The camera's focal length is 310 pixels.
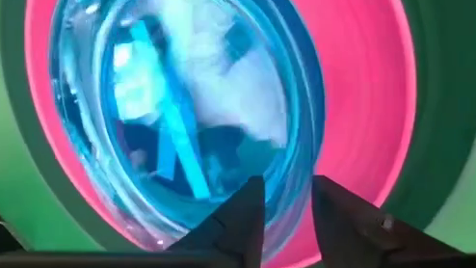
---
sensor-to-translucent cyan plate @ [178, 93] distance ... 16.4 cm
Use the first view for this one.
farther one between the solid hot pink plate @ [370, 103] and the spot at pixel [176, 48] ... the spot at pixel [176, 48]
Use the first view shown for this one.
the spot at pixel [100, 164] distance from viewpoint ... 17.9 cm
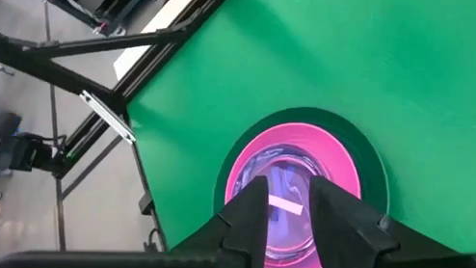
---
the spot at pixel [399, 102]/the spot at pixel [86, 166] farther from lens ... the spot at pixel [86, 166]
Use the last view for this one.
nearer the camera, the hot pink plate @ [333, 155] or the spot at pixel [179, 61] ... the hot pink plate @ [333, 155]
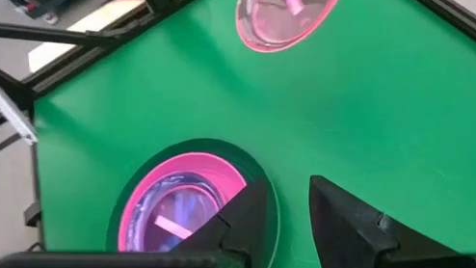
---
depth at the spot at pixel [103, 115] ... 61.3 cm
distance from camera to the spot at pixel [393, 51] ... 45.7 cm
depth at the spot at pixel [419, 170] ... 36.7 cm
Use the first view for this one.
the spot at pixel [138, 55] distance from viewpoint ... 16.4 cm
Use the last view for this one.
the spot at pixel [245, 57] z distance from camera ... 55.5 cm
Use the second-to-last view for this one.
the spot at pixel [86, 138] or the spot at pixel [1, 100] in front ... the spot at pixel [86, 138]
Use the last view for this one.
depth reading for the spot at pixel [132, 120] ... 57.9 cm
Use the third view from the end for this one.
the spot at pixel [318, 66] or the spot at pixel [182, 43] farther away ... the spot at pixel [182, 43]
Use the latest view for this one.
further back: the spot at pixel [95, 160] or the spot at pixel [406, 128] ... the spot at pixel [95, 160]
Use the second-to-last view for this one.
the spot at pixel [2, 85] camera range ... 445.2 cm
